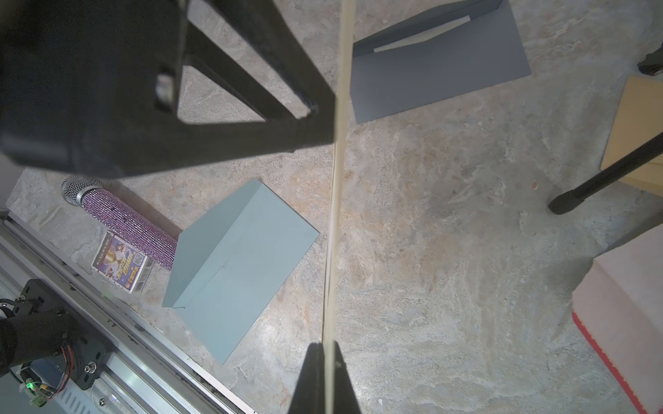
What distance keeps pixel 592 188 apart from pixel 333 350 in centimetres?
32.0

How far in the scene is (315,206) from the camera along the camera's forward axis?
328mm

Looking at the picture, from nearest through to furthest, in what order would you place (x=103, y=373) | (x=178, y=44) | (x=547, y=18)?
(x=178, y=44) → (x=547, y=18) → (x=103, y=373)

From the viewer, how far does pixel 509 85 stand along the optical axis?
29.9 cm

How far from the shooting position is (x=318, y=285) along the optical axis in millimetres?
313

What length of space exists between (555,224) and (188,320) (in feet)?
1.617

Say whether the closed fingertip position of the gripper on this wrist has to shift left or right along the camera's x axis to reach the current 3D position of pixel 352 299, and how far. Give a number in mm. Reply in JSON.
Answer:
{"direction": "right", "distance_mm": 40}

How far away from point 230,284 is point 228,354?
8.9 cm

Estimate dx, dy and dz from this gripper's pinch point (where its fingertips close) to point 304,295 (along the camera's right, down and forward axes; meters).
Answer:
(-0.023, 0.045, 0.220)

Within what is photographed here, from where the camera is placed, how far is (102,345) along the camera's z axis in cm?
35.2

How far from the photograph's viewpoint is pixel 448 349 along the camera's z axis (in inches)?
10.83

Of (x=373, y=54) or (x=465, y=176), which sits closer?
(x=465, y=176)

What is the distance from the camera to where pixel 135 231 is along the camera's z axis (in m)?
0.335

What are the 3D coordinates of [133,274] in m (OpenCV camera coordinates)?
(-0.284, 0.077, 0.351)

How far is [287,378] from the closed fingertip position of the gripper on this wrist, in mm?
259

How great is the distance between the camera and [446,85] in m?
0.314

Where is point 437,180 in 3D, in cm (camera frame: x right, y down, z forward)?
(15.1, -4.7, 30.2)

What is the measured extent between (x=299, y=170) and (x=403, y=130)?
0.507 feet

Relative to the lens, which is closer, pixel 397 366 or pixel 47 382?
pixel 397 366

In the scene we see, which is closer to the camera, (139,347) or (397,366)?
(397,366)

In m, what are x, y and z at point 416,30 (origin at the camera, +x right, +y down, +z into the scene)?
(0.134, -0.249, 0.327)

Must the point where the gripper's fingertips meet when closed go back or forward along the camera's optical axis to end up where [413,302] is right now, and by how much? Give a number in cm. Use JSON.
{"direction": "forward", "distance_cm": 19.3}

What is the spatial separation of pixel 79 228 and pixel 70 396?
24.7 centimetres

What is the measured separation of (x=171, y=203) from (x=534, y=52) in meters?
0.548

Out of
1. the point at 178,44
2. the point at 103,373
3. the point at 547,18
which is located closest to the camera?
the point at 178,44

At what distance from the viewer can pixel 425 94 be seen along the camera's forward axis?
1.044 feet

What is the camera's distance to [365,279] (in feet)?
0.994
